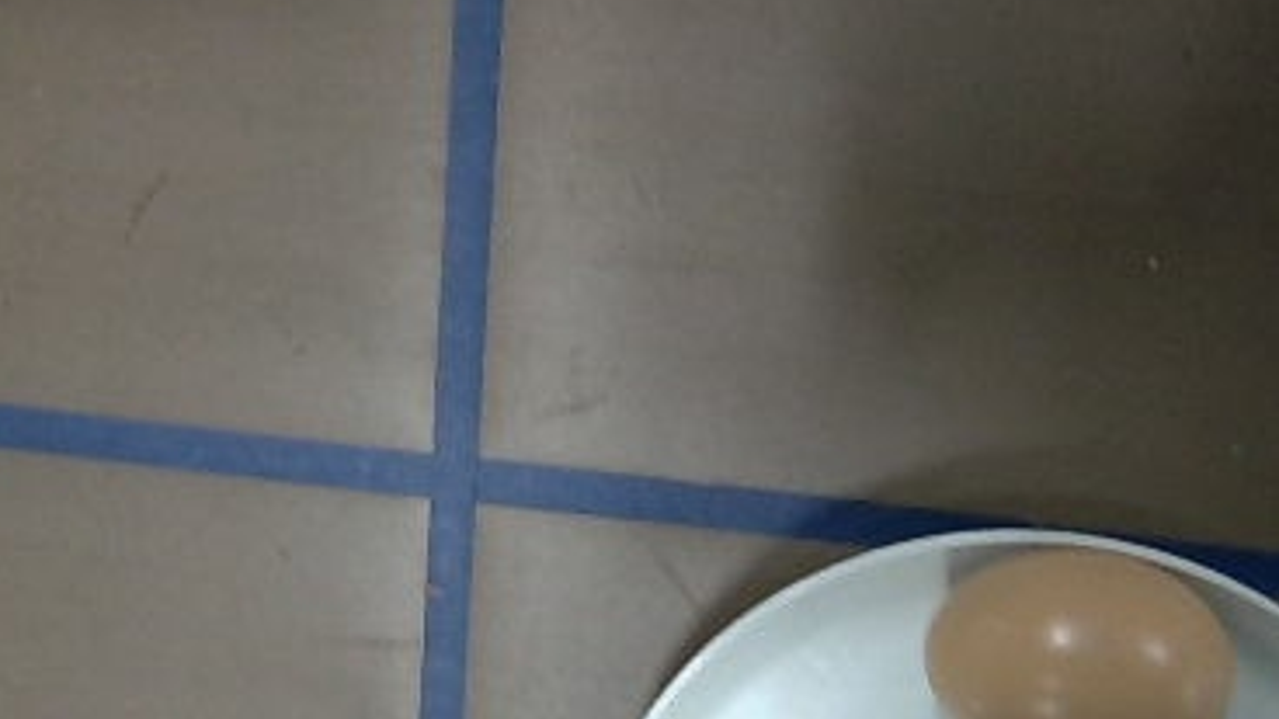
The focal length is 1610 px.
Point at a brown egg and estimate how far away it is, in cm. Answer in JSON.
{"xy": [1079, 658], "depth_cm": 30.2}
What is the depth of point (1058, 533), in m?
0.312
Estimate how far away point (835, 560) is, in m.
0.340
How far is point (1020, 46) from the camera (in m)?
0.314
